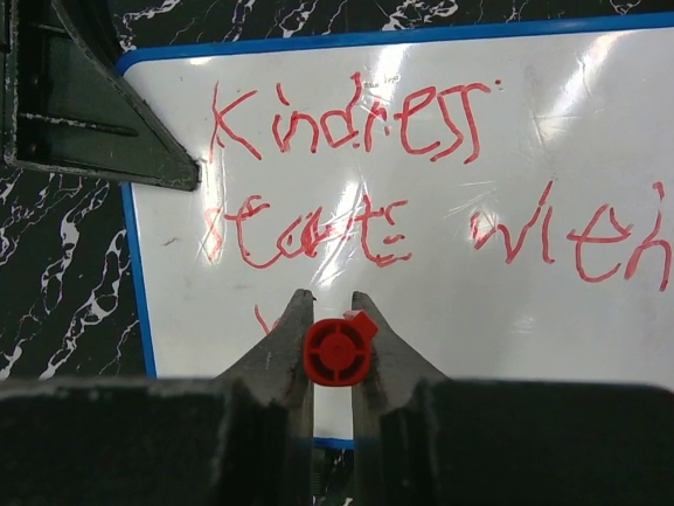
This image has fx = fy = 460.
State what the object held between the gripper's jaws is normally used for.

Writing or drawing

What's the camera's distance to the red marker at 339,351? Answer in cm.

9.2 centimeters

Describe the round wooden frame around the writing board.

The board's edging isn't round or wooden; it is a straight blue border with a rounded corner.

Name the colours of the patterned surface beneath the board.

The surface is black with white veins.

